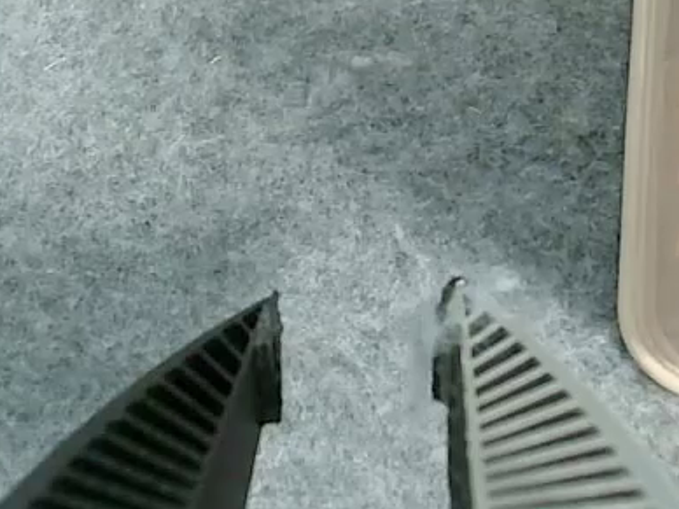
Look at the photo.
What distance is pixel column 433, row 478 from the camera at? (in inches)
7.1 inches.
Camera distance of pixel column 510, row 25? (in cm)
19.7 centimetres.
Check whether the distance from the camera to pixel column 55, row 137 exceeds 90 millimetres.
Yes.
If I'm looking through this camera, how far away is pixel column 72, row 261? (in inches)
7.6 inches.
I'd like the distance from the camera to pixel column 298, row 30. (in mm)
199 millimetres.
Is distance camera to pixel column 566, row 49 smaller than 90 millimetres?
No.
